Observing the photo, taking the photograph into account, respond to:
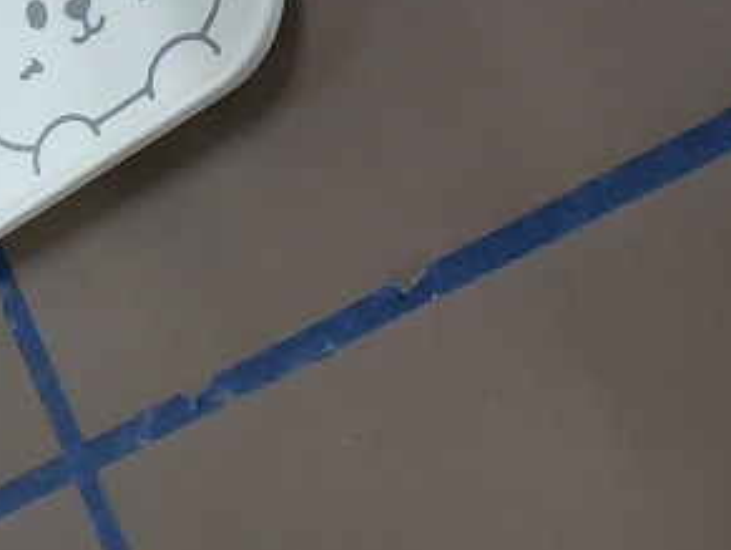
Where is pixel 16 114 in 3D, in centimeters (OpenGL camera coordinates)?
(-11.1, 5.1, -38.2)

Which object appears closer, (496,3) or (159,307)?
(496,3)

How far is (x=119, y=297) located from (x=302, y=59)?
0.096m

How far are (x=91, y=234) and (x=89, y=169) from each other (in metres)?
0.024

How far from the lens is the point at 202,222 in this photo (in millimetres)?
354

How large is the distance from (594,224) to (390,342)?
67 mm

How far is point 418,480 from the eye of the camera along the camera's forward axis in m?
0.325

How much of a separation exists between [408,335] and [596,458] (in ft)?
0.205

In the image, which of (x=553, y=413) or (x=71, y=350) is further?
(x=71, y=350)

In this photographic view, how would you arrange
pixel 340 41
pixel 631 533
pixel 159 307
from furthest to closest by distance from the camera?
pixel 159 307 > pixel 340 41 > pixel 631 533

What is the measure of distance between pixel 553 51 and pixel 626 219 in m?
0.048

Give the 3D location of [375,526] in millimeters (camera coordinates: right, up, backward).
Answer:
(3, -72, -332)

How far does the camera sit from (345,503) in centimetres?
33.6

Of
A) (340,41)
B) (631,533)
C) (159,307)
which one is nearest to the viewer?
(631,533)

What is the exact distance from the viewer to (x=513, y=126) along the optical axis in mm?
308

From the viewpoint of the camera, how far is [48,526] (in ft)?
1.269

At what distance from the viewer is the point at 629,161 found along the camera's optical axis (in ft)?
0.965

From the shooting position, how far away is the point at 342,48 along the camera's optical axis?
1.081 feet

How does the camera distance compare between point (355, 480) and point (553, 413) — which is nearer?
point (553, 413)

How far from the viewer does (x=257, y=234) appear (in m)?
0.345

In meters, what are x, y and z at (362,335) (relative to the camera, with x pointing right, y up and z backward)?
(-0.001, -0.017, -0.331)

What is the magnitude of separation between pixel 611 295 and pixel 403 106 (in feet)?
0.256

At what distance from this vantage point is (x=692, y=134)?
287 millimetres
